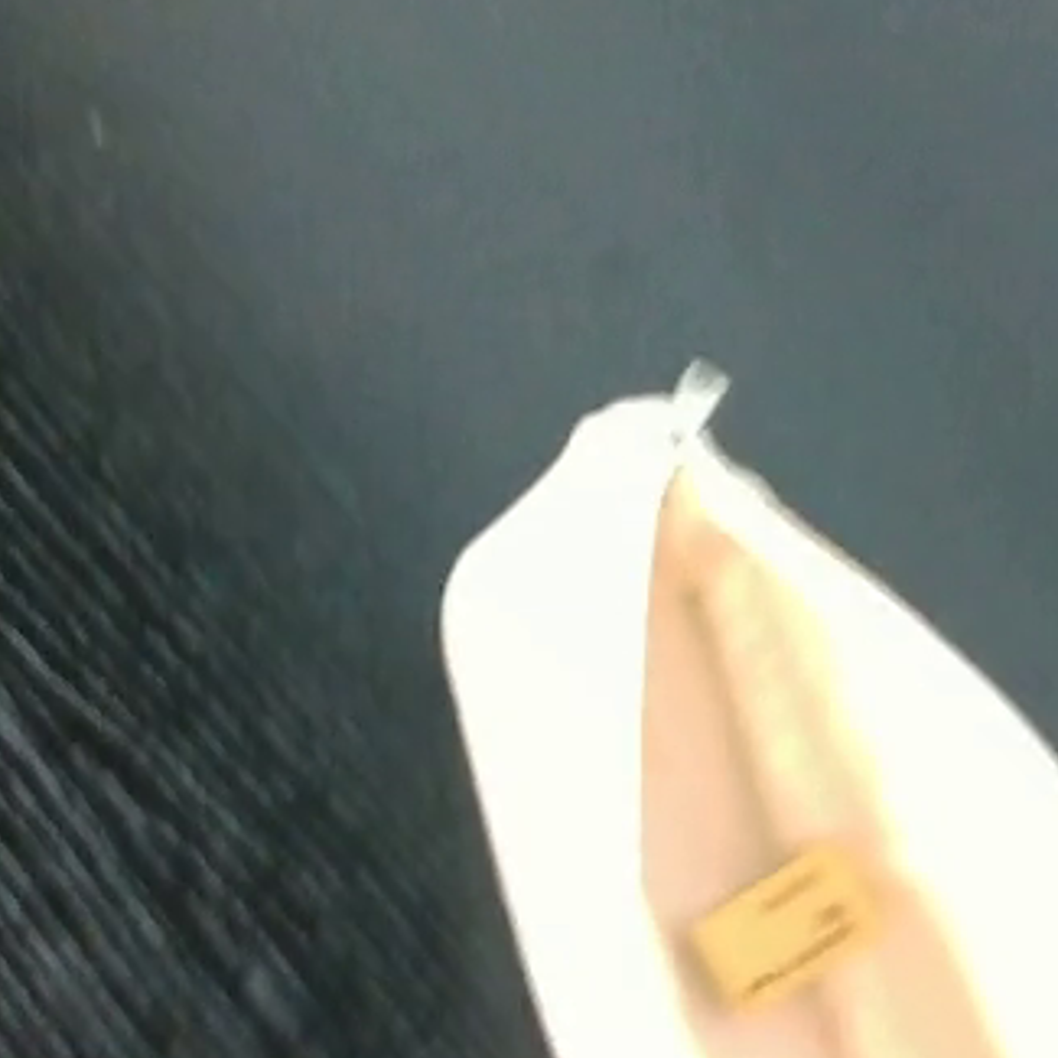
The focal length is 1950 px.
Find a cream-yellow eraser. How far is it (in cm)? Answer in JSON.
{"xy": [786, 932], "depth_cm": 40.1}
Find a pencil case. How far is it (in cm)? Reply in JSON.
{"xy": [555, 828], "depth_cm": 34.8}
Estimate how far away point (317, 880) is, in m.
0.391
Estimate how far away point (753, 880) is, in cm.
40.7
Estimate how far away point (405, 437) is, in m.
0.402
